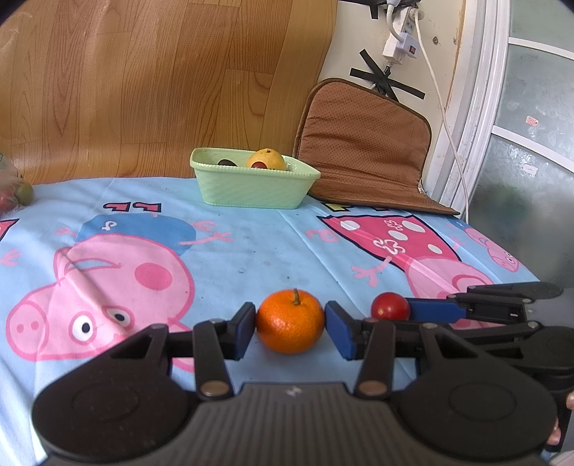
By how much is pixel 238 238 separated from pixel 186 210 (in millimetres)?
84

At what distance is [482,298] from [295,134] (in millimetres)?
447

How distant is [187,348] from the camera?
9.2cm

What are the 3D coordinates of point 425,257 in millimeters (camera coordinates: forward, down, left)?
(303, 14, -163)

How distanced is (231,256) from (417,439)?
0.208m

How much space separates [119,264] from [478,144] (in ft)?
2.427

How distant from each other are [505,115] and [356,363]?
2.233 feet

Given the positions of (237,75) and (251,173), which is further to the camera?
(237,75)

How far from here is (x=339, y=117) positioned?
485 mm

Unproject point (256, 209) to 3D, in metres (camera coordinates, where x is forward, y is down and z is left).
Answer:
(0.333, -0.047, 0.047)

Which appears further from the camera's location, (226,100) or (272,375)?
(226,100)

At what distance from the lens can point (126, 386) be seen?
5.1cm

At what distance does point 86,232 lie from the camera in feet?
0.679

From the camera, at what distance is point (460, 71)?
1.663ft

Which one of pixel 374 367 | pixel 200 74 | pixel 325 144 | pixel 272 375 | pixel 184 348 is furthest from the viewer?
pixel 325 144

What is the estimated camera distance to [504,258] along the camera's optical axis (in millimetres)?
372

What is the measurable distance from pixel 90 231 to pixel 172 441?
25.3cm

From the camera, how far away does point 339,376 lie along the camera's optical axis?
0.146 meters

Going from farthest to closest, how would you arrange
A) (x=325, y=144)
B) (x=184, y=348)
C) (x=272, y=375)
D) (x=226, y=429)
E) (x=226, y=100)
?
(x=325, y=144), (x=226, y=100), (x=272, y=375), (x=184, y=348), (x=226, y=429)

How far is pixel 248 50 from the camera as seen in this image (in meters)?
0.356

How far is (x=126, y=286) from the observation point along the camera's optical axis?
16.7 cm

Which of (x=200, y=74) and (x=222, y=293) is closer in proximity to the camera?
(x=222, y=293)

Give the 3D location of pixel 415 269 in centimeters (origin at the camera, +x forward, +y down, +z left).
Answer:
(27.4, 2.5, -13.4)
